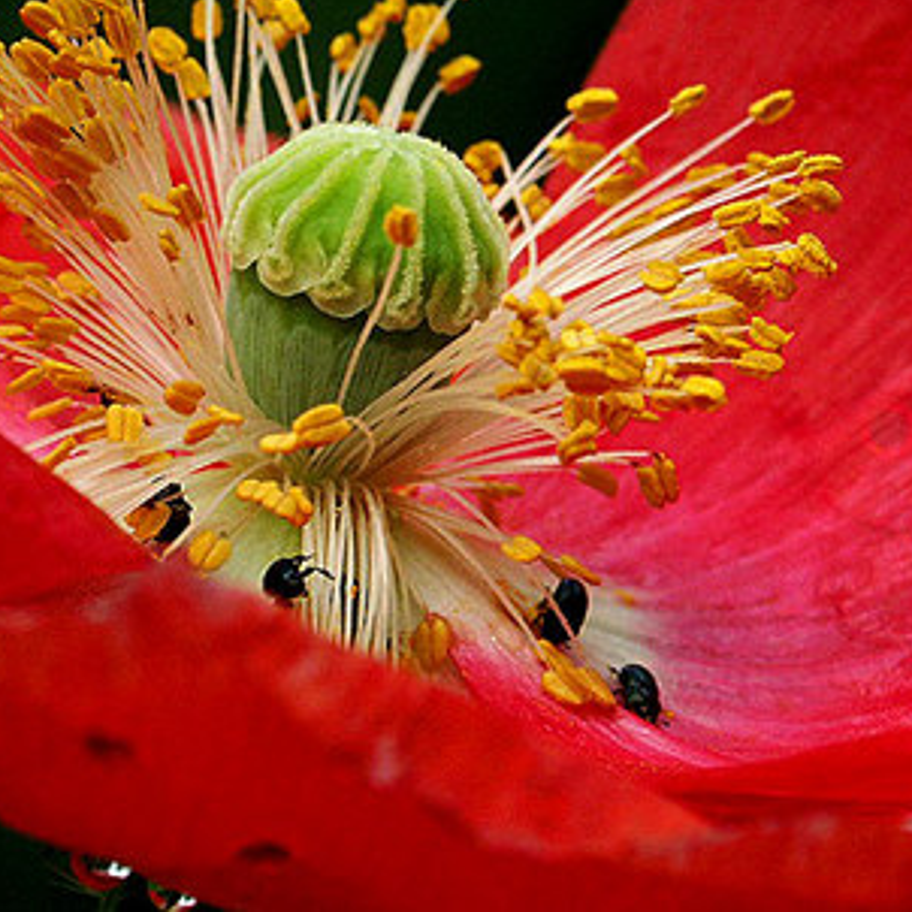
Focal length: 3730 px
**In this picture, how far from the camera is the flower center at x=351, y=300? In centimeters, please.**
Approximately 13.1 cm

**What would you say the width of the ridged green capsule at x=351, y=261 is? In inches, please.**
Approximately 0.4 in

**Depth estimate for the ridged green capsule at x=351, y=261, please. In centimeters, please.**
Approximately 13.0 cm

